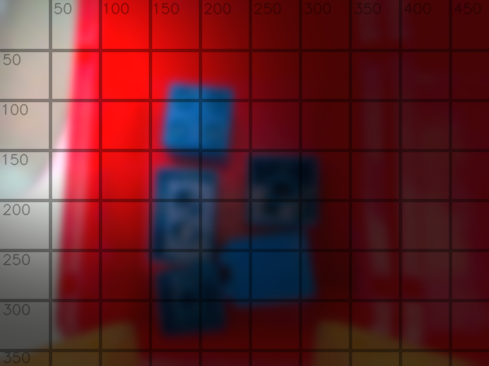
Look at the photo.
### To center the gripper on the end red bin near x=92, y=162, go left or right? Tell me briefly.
Left.

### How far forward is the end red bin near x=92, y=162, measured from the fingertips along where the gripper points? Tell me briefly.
Looks like 2.7 in.

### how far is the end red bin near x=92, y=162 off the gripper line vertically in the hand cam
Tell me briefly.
Around 0.8 in up, I think.

